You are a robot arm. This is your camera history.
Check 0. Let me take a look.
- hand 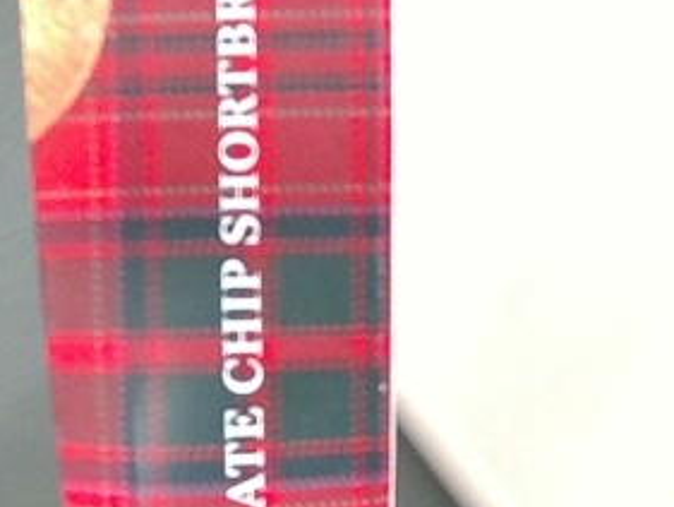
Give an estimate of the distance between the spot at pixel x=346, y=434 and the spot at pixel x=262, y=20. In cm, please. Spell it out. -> four centimetres
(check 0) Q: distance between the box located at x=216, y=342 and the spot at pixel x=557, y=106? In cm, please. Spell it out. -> thirty centimetres
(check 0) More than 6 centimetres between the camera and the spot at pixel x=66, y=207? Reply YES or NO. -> YES
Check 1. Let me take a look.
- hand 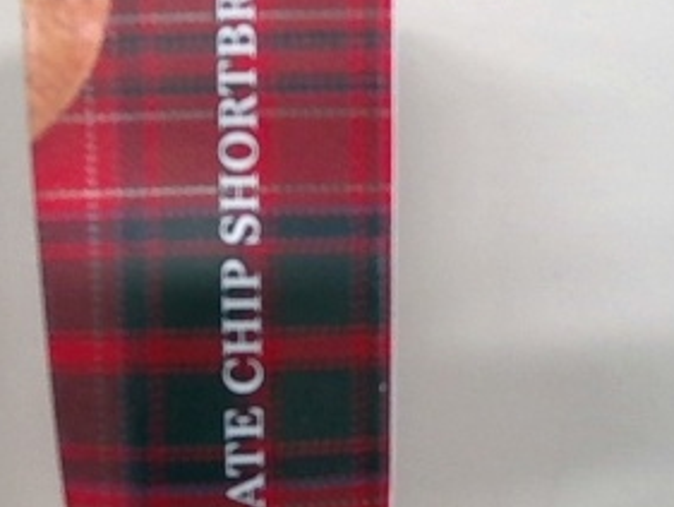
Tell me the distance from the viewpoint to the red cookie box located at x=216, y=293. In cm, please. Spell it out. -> nine centimetres
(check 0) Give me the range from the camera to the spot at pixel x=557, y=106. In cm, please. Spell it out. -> thirty-seven centimetres
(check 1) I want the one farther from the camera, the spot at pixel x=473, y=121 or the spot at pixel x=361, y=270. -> the spot at pixel x=473, y=121
